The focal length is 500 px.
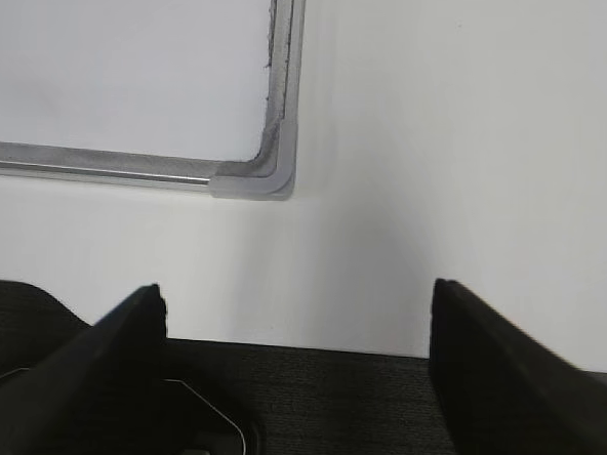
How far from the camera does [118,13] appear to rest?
312mm

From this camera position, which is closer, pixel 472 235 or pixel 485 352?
pixel 485 352

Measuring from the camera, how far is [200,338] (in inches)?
10.86

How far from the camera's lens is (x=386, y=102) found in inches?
12.30

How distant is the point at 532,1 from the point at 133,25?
0.852ft

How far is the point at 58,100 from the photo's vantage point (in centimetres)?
29.9

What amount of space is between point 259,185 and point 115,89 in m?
0.11

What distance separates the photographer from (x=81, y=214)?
292mm

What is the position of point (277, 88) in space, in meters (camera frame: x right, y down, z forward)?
(-0.016, -0.083, 0.299)

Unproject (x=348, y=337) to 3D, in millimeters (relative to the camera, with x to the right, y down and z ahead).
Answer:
(24, 60, 278)

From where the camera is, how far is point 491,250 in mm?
292

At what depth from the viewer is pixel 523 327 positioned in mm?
284

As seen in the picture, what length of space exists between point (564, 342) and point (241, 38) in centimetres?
25.7

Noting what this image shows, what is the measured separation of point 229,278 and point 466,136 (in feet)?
0.55

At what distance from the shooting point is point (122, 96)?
30.0cm

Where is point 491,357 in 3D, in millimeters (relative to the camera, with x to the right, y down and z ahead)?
(33, 23, 89)

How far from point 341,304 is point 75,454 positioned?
21.4 centimetres

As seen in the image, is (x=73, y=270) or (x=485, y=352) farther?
(x=73, y=270)

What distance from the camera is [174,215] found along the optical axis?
0.960 ft

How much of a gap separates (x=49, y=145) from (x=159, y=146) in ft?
0.21

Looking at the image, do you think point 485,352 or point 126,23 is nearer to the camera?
point 485,352
